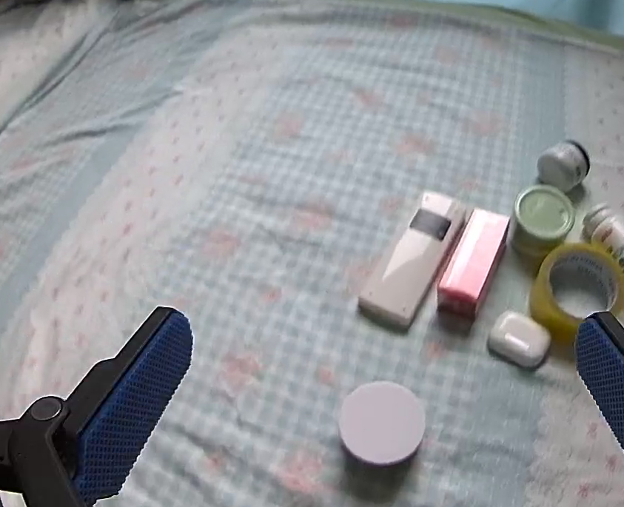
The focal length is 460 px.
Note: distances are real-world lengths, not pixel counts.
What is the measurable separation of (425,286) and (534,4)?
2.734ft

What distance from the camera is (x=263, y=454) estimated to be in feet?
1.263

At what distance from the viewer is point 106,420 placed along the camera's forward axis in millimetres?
82

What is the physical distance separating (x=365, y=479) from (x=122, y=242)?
38.7cm

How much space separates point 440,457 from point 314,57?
598 mm

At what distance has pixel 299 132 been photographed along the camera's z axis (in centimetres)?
59.7

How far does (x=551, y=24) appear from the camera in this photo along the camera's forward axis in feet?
2.158

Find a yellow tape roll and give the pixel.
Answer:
[581,280]

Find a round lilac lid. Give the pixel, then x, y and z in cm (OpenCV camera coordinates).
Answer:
(383, 425), at (5.2, 13.9, 34.5)

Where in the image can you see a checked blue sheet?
[238,175]

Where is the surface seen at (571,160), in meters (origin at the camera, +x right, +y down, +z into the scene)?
(0.293, -0.100, 0.451)

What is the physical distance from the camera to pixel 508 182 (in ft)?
1.655

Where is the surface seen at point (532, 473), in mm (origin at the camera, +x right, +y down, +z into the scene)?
(183, 203, 337)

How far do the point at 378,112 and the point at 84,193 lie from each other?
435mm

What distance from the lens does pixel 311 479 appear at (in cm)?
36.7

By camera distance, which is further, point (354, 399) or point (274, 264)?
point (274, 264)

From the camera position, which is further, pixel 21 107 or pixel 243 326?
pixel 21 107

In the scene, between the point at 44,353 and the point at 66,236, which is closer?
the point at 44,353

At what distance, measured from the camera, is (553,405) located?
1.199 ft

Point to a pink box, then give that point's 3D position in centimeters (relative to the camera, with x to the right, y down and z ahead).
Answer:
(473, 260), at (15.3, 0.9, 41.9)

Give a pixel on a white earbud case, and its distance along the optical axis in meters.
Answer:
(520, 338), 0.393 meters

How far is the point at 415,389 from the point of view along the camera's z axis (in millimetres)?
402

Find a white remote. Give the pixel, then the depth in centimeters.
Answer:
(412, 260), 45.6 centimeters
